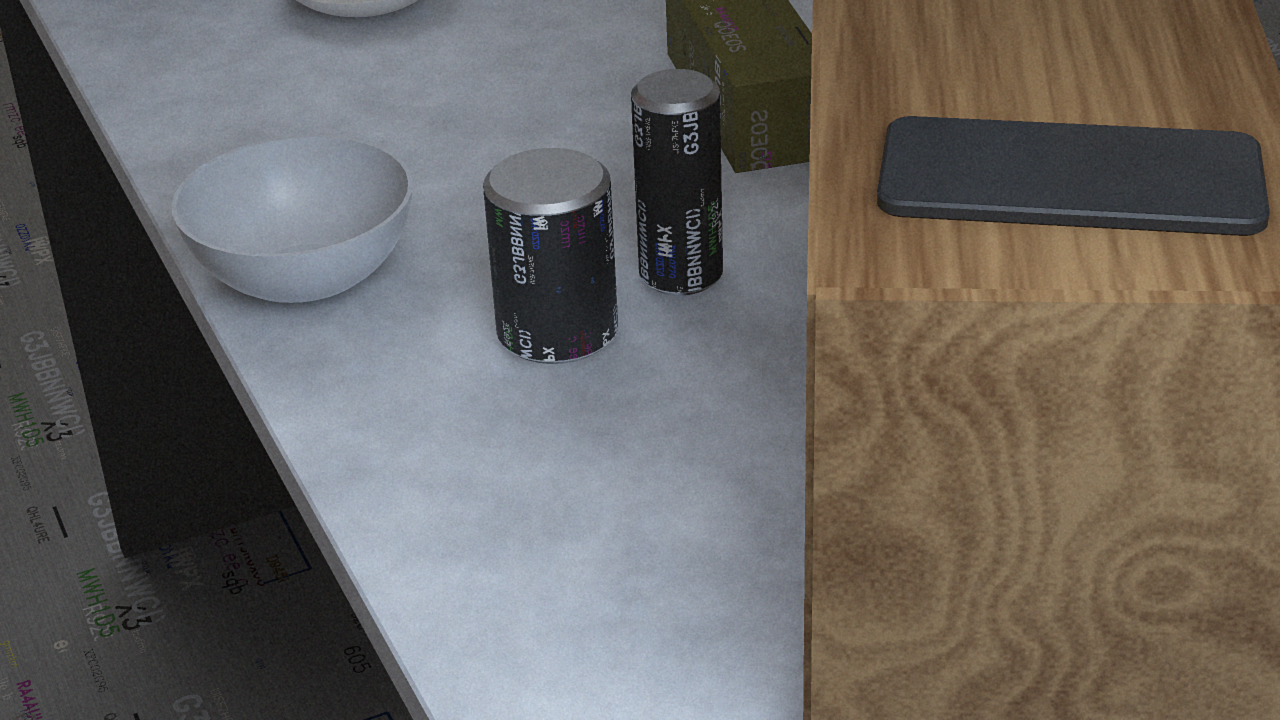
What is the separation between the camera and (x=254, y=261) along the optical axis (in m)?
1.261

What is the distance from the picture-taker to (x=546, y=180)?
3.995ft

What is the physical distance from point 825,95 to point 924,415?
0.611ft

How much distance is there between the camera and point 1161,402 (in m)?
0.848

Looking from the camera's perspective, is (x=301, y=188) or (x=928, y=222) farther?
(x=301, y=188)

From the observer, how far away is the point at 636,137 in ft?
4.145

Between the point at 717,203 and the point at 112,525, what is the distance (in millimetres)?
1184

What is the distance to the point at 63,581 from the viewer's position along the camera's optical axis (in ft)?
7.187

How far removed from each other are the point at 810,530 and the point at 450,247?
1.729ft

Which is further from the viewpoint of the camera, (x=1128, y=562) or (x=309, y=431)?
(x=309, y=431)

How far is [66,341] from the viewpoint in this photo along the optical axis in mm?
2561

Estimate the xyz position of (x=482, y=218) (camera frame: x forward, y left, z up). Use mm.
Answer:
(1400, 104, 94)

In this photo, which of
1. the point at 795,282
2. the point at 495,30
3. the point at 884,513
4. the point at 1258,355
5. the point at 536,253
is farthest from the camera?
the point at 495,30

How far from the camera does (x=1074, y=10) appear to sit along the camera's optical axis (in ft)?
3.402

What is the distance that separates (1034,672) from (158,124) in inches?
33.37

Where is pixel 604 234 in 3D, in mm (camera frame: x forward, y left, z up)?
(1224, 21, 73)

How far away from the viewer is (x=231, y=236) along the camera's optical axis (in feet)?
4.463
